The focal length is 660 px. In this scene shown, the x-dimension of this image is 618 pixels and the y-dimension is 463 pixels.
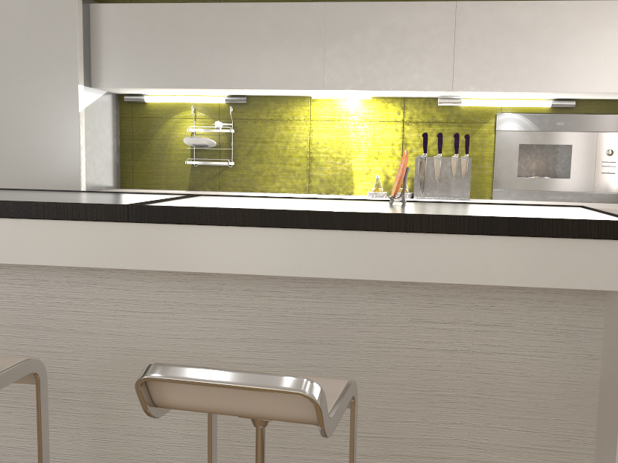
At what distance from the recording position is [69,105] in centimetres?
342

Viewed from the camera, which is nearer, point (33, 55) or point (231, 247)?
point (231, 247)

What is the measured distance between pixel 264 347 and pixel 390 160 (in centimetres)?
176

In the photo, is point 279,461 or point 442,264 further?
point 279,461

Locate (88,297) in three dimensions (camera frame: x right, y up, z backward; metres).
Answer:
(-0.75, -0.23, -2.27)

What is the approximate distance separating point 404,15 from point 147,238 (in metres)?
1.90

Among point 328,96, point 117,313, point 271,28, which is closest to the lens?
point 117,313

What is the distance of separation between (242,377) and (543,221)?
3.20 ft

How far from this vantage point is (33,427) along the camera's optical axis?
7.72 ft

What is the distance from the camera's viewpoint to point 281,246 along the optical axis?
193cm

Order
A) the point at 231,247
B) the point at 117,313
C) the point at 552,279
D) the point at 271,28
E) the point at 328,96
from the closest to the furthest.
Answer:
1. the point at 552,279
2. the point at 231,247
3. the point at 117,313
4. the point at 271,28
5. the point at 328,96

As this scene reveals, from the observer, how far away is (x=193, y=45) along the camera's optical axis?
342cm

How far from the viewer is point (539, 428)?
6.80ft

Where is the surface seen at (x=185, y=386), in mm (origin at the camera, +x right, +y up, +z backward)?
(-255, -320, -1373)

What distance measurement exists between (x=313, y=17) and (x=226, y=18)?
447mm

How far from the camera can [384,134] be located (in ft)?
11.9

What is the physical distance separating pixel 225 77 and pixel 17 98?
108 centimetres

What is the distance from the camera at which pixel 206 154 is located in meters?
3.81

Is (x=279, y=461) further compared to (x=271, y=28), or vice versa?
(x=271, y=28)

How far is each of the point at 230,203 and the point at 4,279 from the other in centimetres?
84

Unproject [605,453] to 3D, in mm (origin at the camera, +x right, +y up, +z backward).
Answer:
(887, -665, -1940)

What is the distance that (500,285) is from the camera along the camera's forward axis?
6.05 feet

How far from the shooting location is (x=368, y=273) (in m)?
1.90
